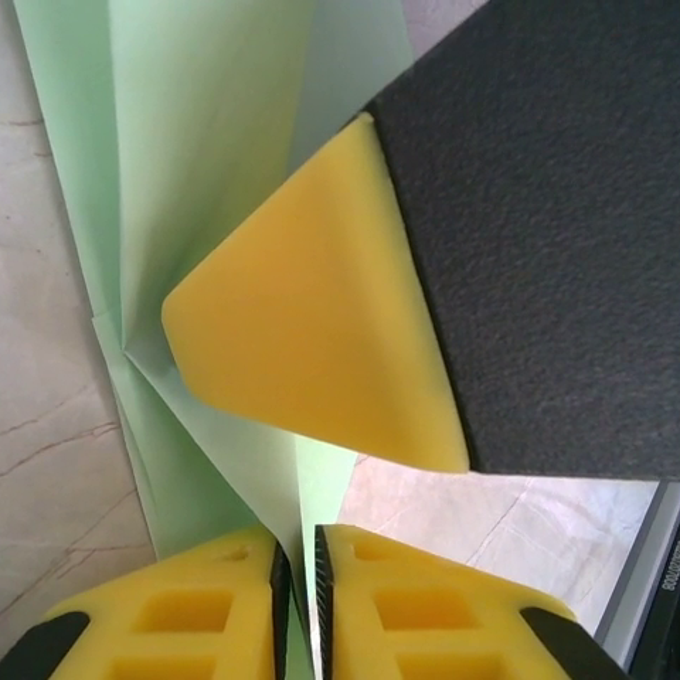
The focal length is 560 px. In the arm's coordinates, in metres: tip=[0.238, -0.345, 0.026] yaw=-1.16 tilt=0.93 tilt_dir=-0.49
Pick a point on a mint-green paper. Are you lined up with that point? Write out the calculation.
Mint-green paper: at (183, 106)
Going straight down, the gripper lands at: (301, 552)
Error right in the picture ≈ -0.018 m
Error up in the picture ≈ 0.073 m
Picture right, in the arm's axes = (cos(yaw), sin(yaw)) = (cos(-1.16), sin(-1.16)) = (0.399, -0.917)
Picture up, in the arm's axes = (-sin(yaw), cos(yaw)) = (0.917, 0.399)
Move = error right · picture right + error up · picture up = -0.018 · (0.399, -0.917) + 0.073 · (0.917, 0.399) = (0.060, 0.046) m
Target = tip + move = (0.238, -0.345) + (0.060, 0.046) = (0.298, -0.299) m
Length of the move = √(0.060² + 0.046²) = 0.076 m
Lined up (within 0.02 m)? 0.076 ≥ 0.02, so no
